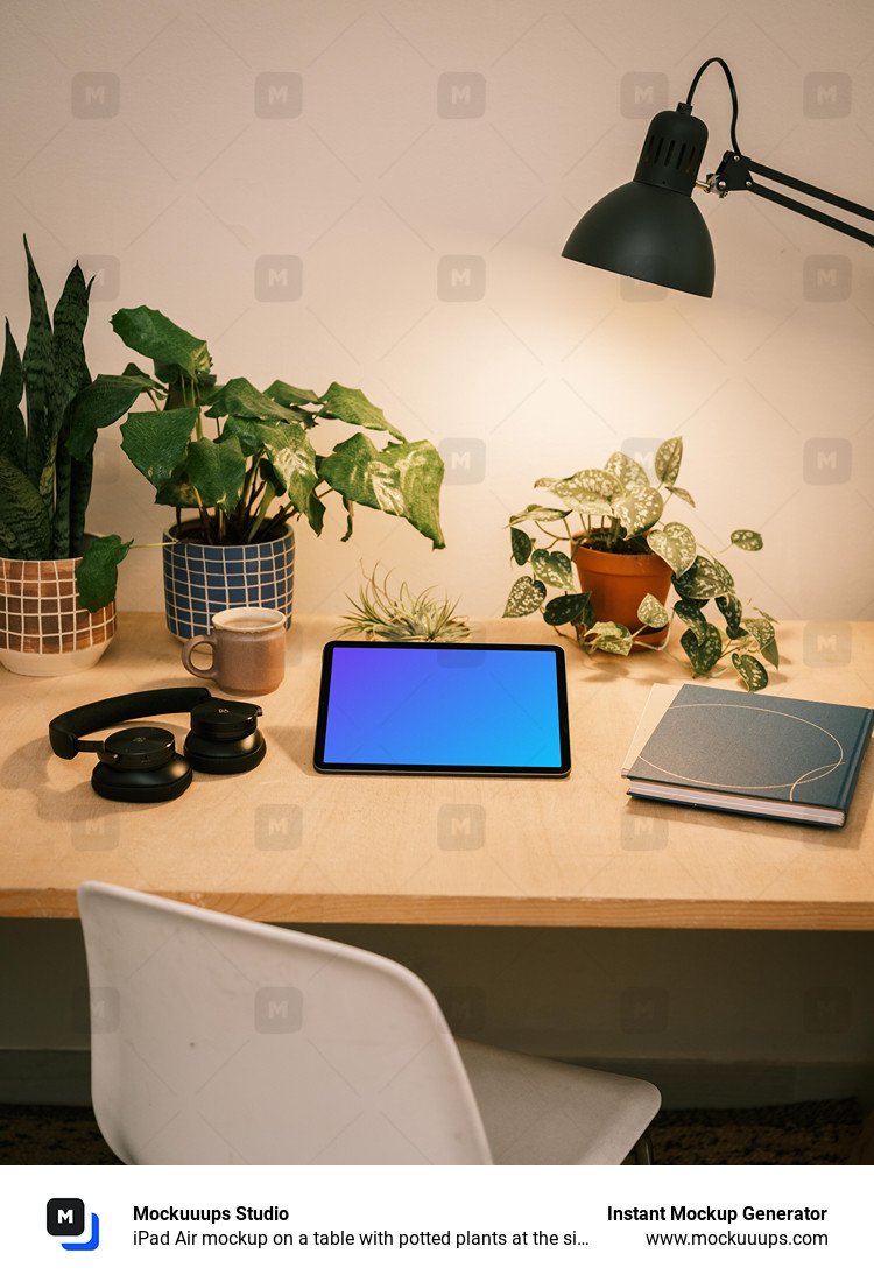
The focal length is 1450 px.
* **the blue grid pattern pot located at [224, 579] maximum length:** 0.15 m
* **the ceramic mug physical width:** 0.09 m
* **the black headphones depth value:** 1.35 m
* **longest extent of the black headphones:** 0.20 m
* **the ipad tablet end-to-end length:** 0.25 m
